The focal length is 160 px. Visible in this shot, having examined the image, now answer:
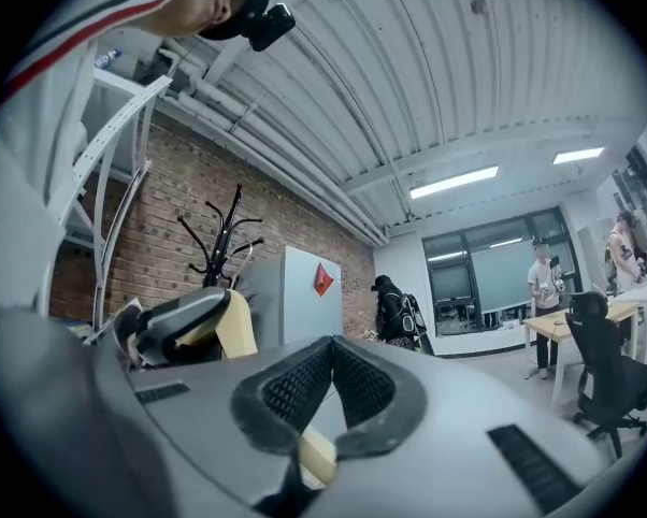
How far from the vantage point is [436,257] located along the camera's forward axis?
300.3cm

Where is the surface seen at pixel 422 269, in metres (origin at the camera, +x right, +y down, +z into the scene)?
(2.010, 0.213, 2.972)

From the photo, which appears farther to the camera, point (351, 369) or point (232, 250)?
point (232, 250)

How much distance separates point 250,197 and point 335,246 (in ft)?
4.51

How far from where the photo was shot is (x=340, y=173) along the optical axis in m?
2.00

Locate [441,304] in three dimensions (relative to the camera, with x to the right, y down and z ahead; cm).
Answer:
(241.6, 95.7, 283.9)

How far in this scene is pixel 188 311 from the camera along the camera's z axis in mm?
126

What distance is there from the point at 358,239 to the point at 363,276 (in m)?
0.74

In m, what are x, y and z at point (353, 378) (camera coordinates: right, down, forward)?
(0.016, 0.069, 0.081)

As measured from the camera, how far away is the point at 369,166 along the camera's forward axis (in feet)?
6.11

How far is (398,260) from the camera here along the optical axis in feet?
10.65

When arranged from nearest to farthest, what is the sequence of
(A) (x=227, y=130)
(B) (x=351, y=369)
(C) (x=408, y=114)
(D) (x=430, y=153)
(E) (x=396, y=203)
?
(B) (x=351, y=369), (A) (x=227, y=130), (C) (x=408, y=114), (D) (x=430, y=153), (E) (x=396, y=203)

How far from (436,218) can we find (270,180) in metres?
3.21

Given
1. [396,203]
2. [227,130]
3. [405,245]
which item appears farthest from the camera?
[405,245]

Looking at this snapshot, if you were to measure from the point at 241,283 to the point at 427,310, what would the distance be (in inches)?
132.31

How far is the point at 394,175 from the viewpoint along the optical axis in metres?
1.72

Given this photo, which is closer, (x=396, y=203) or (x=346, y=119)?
(x=346, y=119)

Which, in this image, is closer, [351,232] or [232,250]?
[232,250]

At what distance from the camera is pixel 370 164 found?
184.4 cm

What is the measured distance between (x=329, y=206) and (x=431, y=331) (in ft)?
10.24

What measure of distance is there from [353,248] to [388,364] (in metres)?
2.83

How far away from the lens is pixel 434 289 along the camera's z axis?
2.94 m

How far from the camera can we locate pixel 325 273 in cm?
98.2
